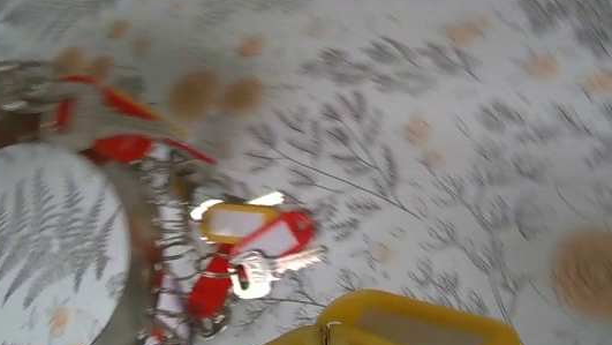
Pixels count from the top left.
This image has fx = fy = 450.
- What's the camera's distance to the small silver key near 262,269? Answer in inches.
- 9.6 inches
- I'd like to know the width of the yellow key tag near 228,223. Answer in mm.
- 20 millimeters
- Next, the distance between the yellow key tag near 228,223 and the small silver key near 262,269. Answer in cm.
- 3.5 centimeters
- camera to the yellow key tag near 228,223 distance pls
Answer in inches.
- 10.2 inches
